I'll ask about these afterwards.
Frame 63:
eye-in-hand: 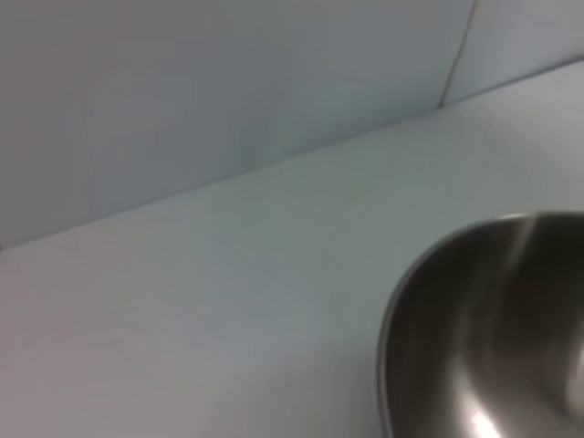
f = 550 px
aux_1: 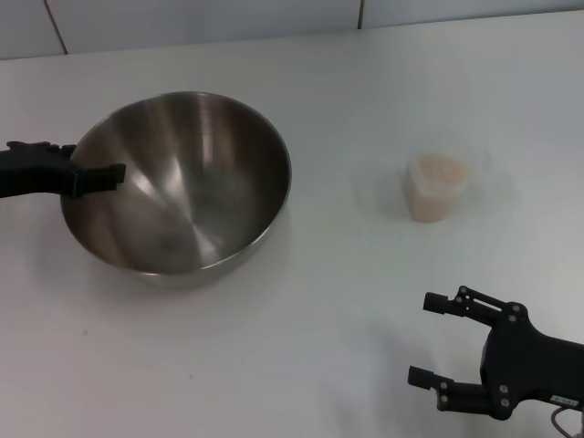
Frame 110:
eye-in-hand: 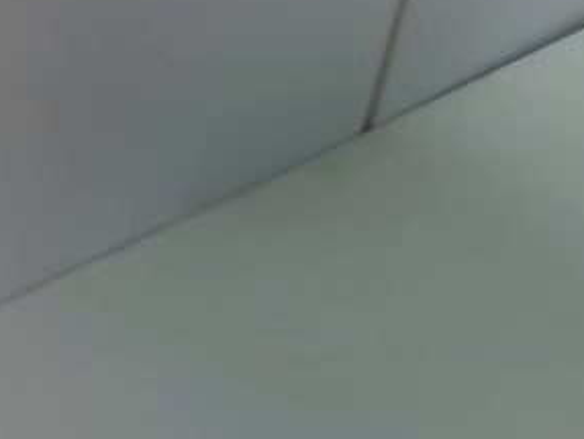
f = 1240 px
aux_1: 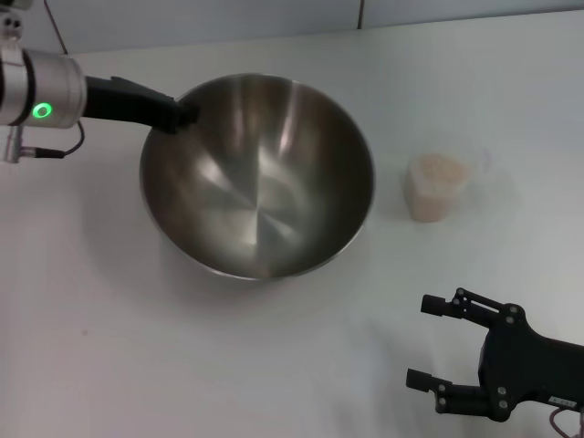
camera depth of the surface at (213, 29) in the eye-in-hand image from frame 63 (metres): 0.33
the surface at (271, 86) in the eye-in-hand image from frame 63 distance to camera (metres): 0.38
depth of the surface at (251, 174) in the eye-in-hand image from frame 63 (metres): 0.42
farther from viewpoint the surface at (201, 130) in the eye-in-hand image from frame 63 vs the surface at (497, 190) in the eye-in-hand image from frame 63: surface at (497, 190) in the eye-in-hand image from frame 63
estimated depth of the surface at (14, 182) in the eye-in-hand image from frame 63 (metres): 0.32
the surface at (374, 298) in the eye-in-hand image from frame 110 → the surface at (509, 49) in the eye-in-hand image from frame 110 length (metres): 0.17
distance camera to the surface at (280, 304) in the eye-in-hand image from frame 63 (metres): 0.33
